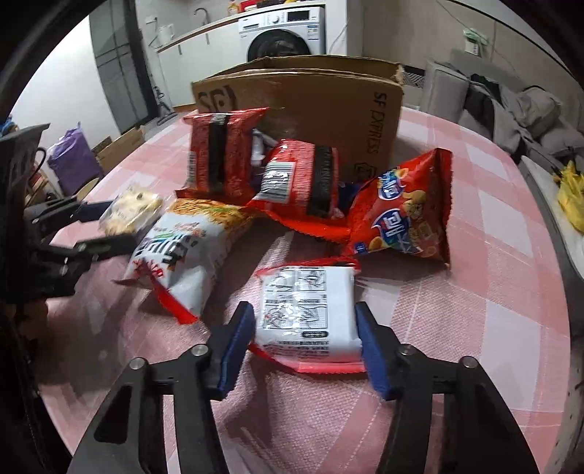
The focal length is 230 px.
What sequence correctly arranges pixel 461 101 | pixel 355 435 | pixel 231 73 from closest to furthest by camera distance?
pixel 355 435 → pixel 231 73 → pixel 461 101

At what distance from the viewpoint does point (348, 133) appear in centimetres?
15.7

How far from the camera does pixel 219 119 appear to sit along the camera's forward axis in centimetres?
12.4

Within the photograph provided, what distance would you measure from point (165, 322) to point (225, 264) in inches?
2.49

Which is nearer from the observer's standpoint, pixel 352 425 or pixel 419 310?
pixel 352 425

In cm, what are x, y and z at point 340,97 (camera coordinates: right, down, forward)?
(2.7, -11.3, 13.4)

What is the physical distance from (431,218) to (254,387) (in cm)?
14.1

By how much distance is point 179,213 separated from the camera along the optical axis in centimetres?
13.9

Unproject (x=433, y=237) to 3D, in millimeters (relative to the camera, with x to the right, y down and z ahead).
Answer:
(82, -9, 123)

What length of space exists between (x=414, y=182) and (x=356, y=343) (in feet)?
0.295

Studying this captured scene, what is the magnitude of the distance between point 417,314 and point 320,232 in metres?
0.083

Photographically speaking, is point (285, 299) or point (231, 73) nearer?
point (285, 299)

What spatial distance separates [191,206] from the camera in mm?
143

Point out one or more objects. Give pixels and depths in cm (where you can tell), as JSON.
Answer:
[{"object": "large white noodle-snack bag", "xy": [186, 251], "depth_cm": 11.8}, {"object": "red chip bag", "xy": [405, 211], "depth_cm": 11.3}, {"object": "yellow bag", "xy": [571, 197]}]

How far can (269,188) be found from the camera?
0.412 feet

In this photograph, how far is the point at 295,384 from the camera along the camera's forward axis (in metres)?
0.109

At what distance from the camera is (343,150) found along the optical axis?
17.2cm

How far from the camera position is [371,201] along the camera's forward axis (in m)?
0.127
